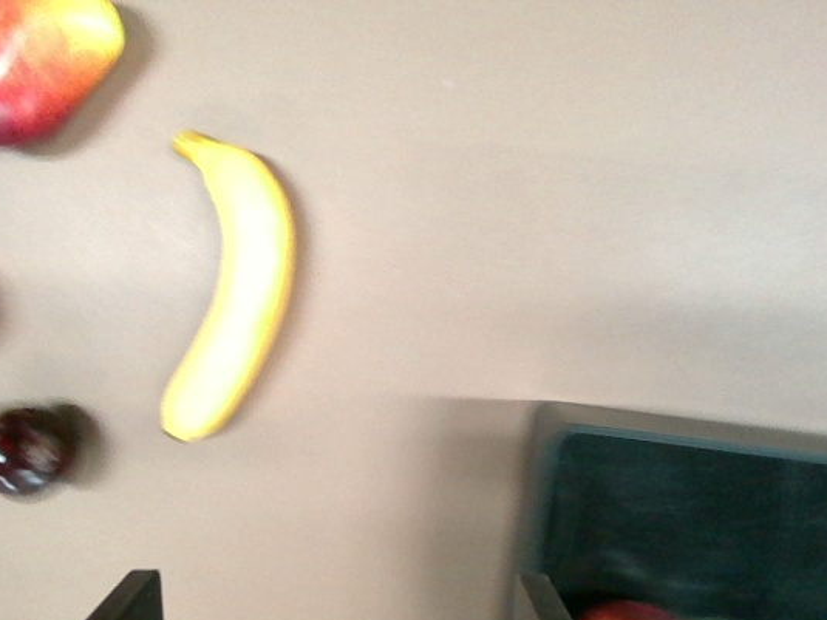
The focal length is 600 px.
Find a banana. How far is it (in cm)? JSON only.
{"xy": [218, 370], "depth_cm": 35.7}
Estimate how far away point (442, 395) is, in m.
0.381
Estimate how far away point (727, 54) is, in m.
0.331
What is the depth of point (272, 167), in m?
0.370
